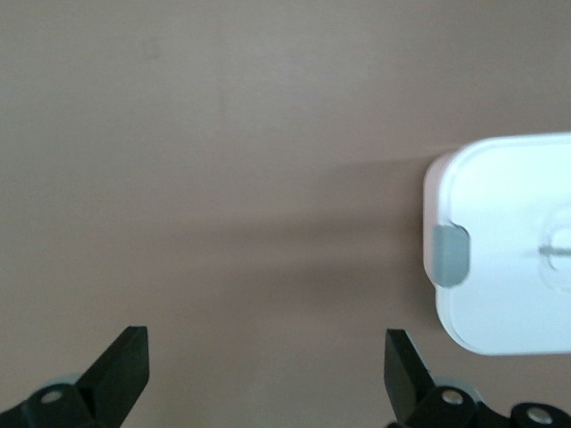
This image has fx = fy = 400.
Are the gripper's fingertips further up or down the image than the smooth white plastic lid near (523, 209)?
Down
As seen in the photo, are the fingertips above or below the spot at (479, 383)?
Above
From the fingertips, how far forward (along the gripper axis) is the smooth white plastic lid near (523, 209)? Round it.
Approx. 0.25 m
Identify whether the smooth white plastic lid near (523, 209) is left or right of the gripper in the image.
Right
